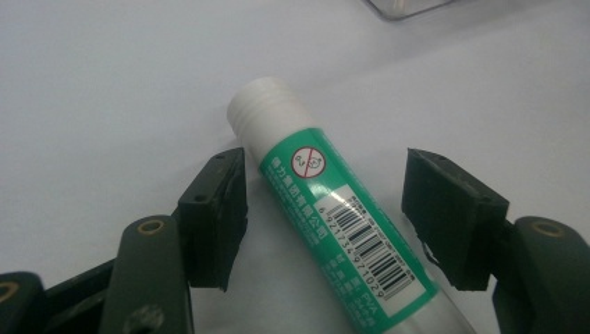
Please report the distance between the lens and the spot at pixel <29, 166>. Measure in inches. 4.4 inches
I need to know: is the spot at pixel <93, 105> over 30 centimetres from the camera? No
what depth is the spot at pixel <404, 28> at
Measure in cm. 15.8 centimetres
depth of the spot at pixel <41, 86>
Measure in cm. 13.0 centimetres
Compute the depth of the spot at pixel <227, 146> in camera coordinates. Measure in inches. 4.7 inches
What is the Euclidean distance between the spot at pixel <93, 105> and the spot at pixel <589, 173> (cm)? 20.2 centimetres
